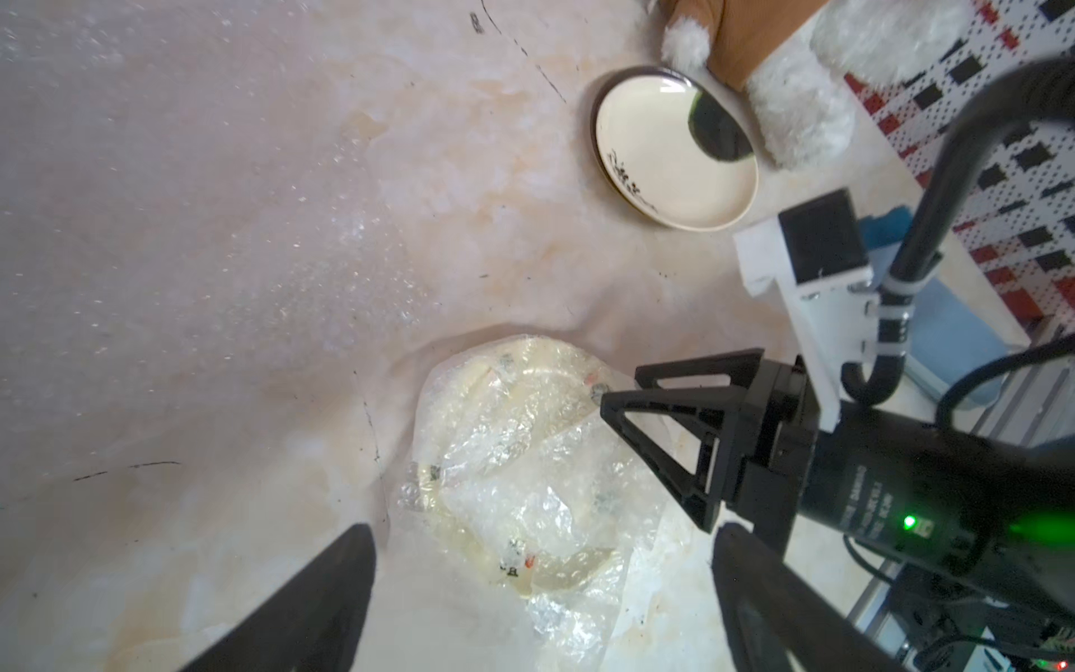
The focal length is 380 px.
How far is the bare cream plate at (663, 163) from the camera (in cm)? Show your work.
True size ≈ 16.1 cm
Opposite edges: (603, 86), (743, 216)
Size in the image = √((743 − 603)² + (216 − 86)²) = 191 px
Distance from the camera = focal length × true size / size in the image = 380 × 16.1 / 191 = 32.0 cm
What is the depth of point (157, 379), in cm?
22.0
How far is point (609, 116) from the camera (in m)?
0.329
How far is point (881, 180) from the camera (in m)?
0.412
